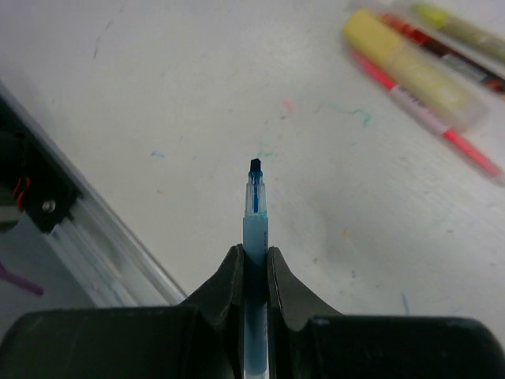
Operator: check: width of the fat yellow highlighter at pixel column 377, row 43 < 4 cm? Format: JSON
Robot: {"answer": true}
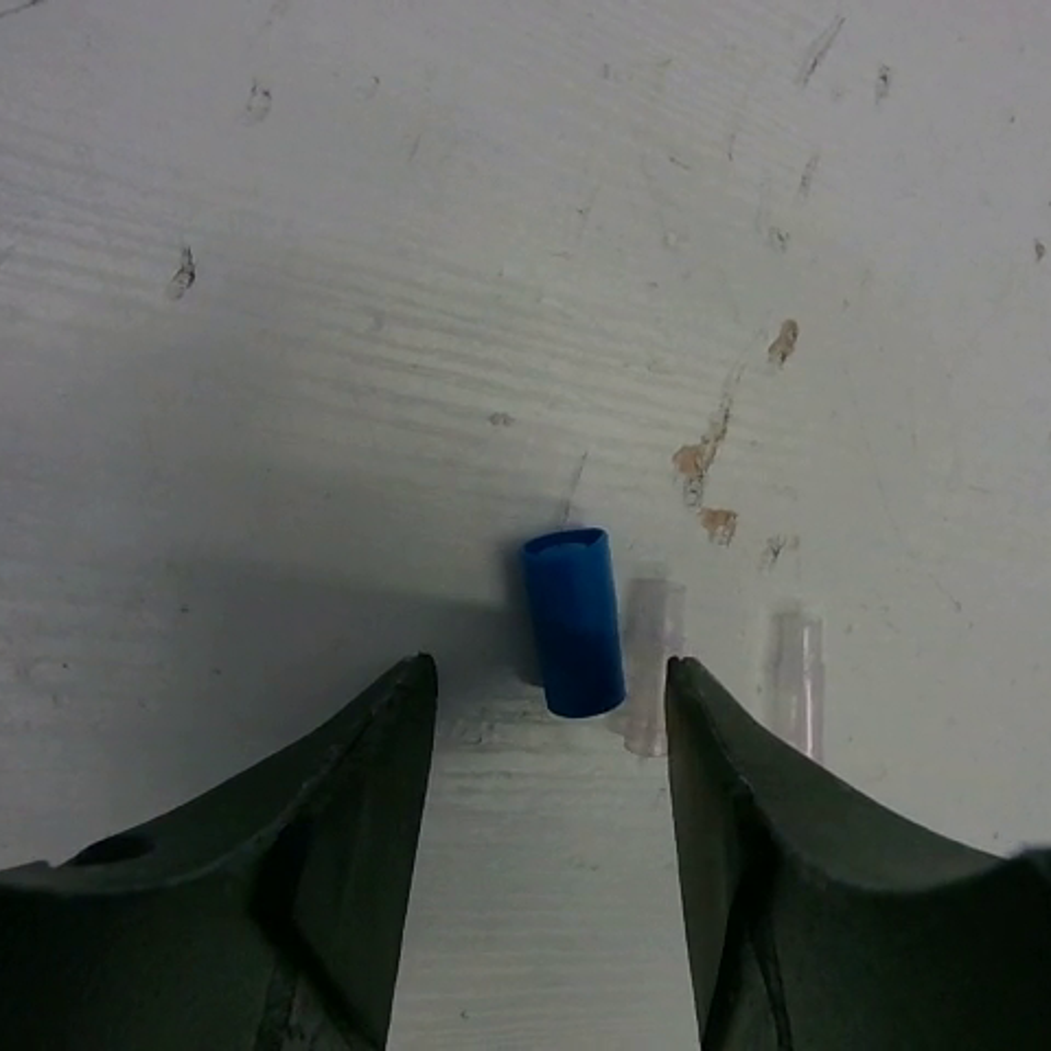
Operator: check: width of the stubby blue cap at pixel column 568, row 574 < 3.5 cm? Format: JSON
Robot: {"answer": true}
